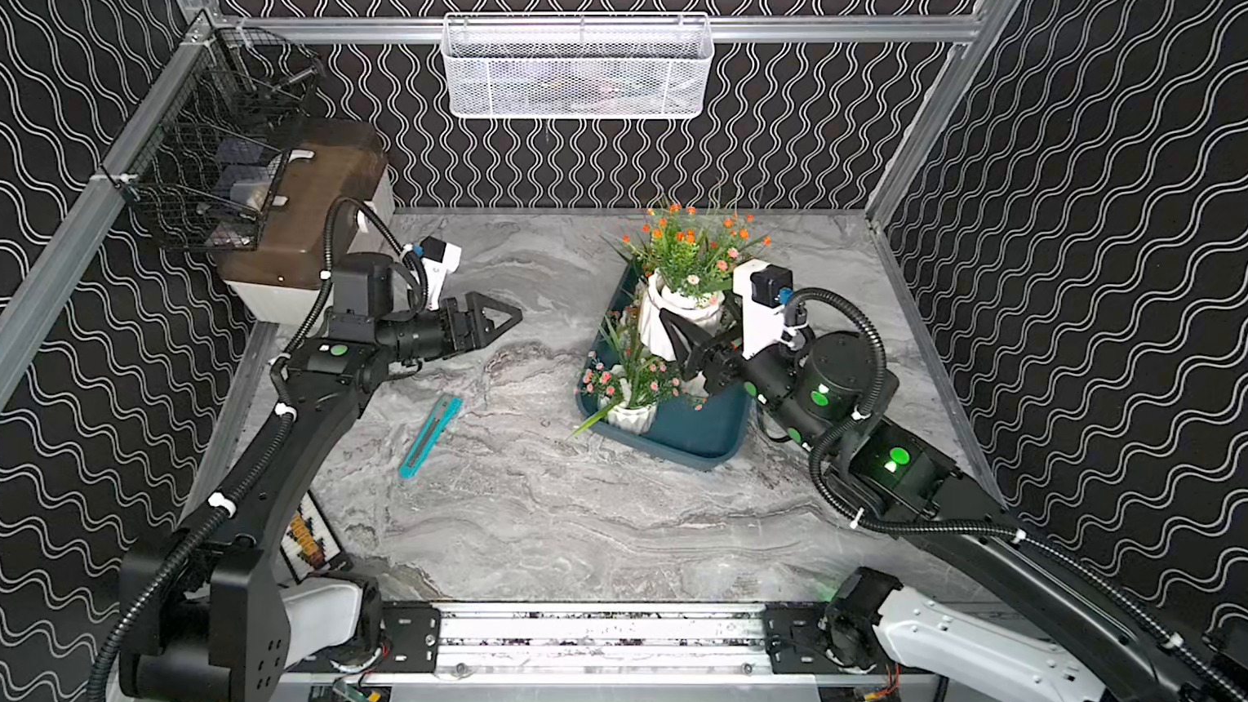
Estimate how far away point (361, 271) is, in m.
0.62
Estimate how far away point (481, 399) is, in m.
0.97
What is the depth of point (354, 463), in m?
0.90
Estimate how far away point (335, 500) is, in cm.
87.3
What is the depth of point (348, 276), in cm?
62.3
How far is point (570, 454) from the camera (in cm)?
91.4
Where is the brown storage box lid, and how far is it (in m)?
(304, 237), 0.926 m
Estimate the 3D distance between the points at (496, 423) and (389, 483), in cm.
17.7
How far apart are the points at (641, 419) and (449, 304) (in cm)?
35.5
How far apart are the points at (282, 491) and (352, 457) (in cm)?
36.5
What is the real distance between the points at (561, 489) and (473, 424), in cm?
16.8
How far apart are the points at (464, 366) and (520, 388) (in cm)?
10.1
